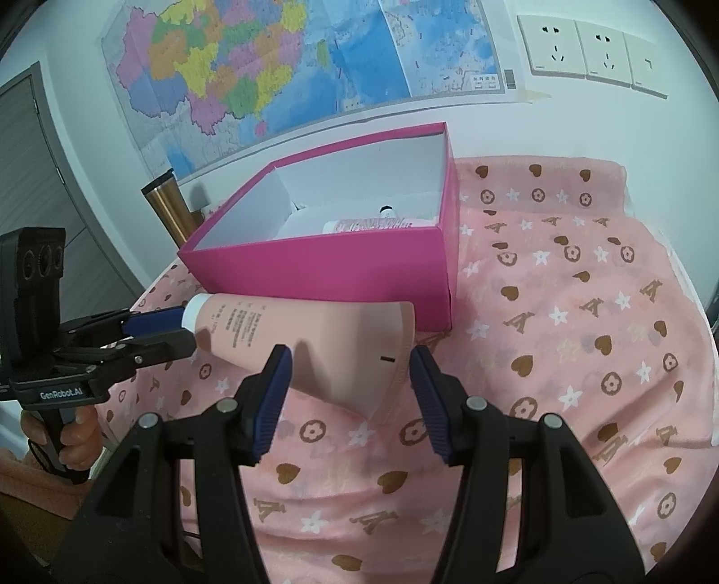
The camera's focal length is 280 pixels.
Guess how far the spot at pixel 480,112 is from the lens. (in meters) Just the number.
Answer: 0.288
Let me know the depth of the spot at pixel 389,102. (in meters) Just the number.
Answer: 0.327
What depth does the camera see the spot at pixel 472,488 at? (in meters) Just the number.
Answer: 0.043
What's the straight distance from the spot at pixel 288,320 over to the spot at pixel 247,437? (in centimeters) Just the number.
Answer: 8.2
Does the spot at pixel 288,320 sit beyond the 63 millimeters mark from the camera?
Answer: yep
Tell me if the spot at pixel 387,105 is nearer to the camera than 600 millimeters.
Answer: yep
